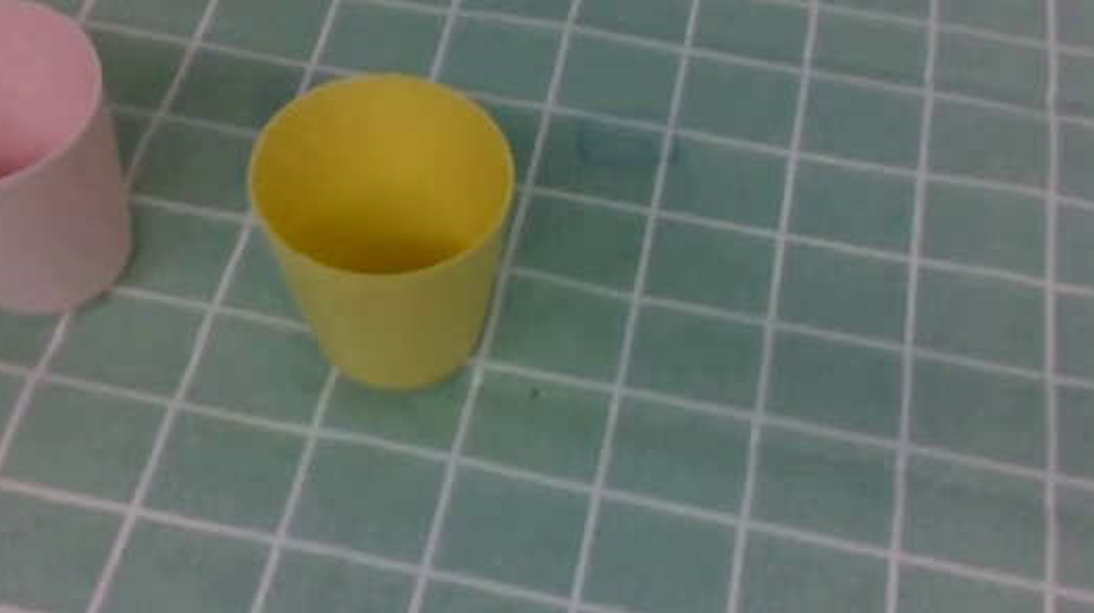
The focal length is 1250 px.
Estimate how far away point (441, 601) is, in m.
0.397
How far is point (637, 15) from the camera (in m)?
0.531
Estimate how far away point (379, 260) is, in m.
0.449
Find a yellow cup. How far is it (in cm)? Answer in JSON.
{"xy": [381, 173], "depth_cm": 42.1}
